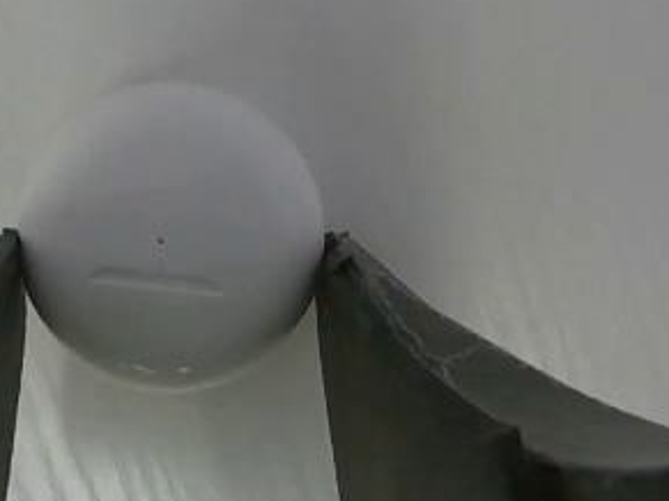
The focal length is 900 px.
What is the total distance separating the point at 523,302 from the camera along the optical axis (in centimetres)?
15.9

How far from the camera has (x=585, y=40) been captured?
15.4cm

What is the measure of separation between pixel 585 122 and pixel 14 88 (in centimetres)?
9.9

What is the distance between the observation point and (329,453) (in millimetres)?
163

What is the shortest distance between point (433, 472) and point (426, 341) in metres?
0.019

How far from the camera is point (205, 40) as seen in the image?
0.154 metres

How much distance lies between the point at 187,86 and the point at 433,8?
0.143 ft

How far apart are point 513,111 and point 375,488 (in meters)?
0.071

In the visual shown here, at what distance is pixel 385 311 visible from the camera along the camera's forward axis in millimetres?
113

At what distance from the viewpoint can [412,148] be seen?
156mm

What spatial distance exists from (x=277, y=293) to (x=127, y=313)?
23 millimetres

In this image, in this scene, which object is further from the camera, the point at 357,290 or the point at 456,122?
the point at 456,122

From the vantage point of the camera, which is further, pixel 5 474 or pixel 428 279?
pixel 428 279

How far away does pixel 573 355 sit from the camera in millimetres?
160

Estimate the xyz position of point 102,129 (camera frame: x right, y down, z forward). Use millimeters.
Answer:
(-36, -19, 135)

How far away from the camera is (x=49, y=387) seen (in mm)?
162

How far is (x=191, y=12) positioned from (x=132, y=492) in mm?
87

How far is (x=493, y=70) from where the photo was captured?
154mm

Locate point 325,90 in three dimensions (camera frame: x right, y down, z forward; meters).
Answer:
(-0.002, -0.028, 0.155)

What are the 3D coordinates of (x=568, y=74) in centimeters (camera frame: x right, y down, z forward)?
(3.8, -2.9, 15.4)

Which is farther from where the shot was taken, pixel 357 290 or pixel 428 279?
pixel 428 279
